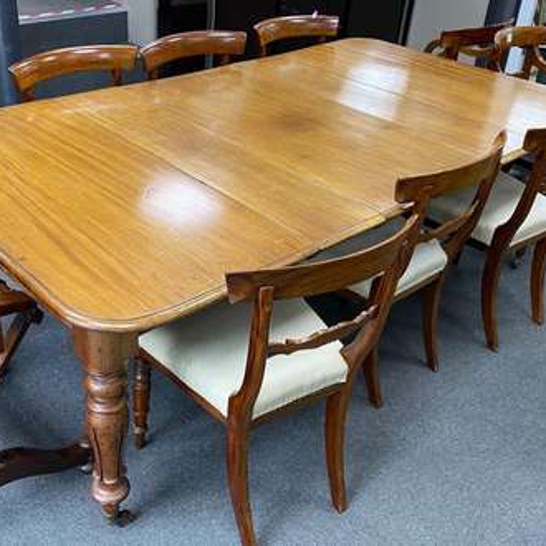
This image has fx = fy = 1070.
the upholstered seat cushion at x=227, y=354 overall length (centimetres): 57
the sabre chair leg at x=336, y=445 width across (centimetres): 5
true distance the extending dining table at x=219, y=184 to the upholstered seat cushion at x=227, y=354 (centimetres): 51
